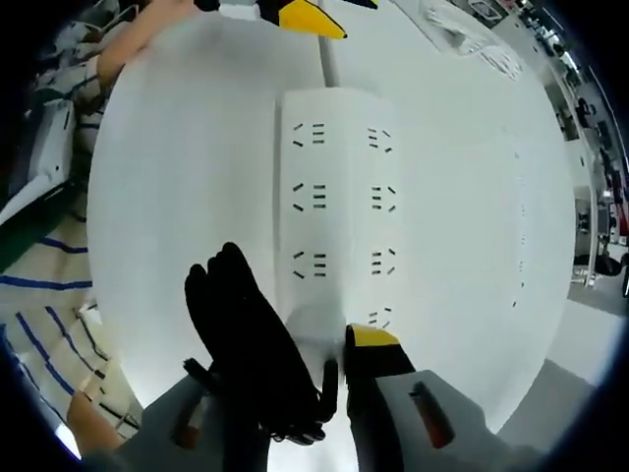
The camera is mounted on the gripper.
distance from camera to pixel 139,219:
14.8 centimetres.
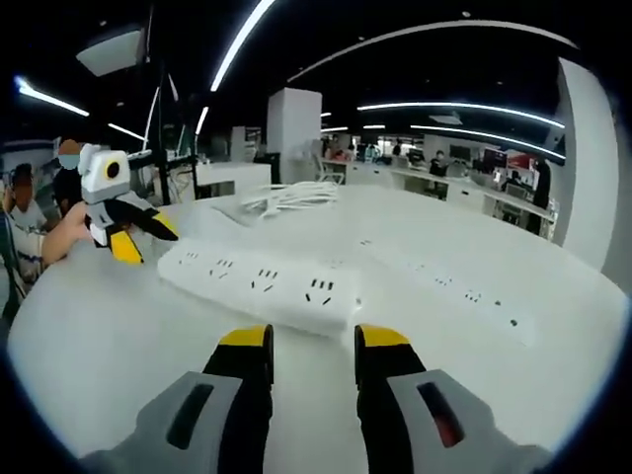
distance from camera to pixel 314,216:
40.1 centimetres.
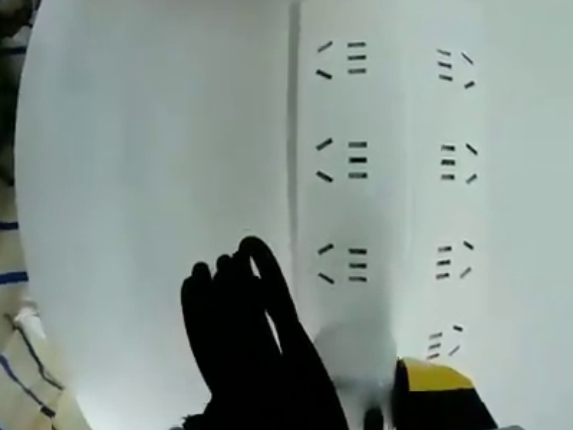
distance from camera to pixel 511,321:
14.6 centimetres.
